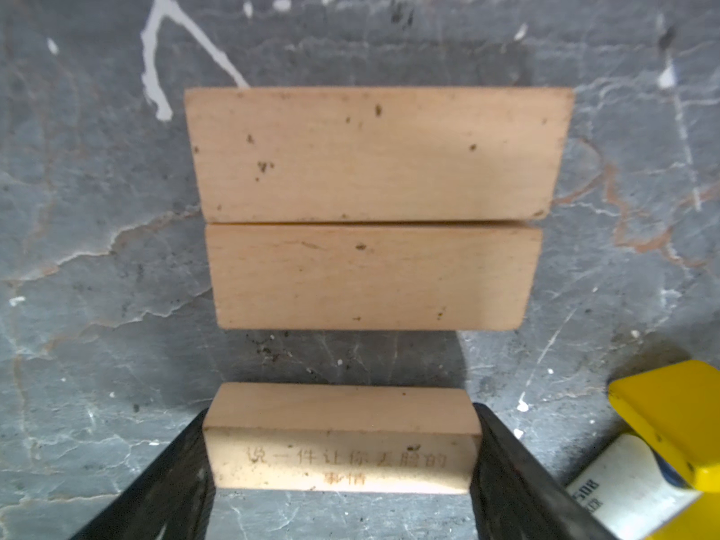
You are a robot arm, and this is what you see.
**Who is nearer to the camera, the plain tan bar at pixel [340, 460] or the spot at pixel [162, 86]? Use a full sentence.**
Measured from the camera, the closer of the plain tan bar at pixel [340, 460] and the spot at pixel [162, 86] is the spot at pixel [162, 86].

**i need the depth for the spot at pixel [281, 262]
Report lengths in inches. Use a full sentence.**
Along the camera's viewing axis, the spot at pixel [281, 262] is 3 inches out.

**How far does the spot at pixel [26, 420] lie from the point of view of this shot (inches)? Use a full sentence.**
Judging by eye, the spot at pixel [26, 420] is 4 inches from the camera.

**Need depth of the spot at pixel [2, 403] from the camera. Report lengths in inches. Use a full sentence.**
Relative to the camera, the spot at pixel [2, 403] sits at a depth of 4 inches.

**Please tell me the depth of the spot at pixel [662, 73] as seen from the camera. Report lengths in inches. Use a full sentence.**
From the lens, the spot at pixel [662, 73] is about 3 inches away.

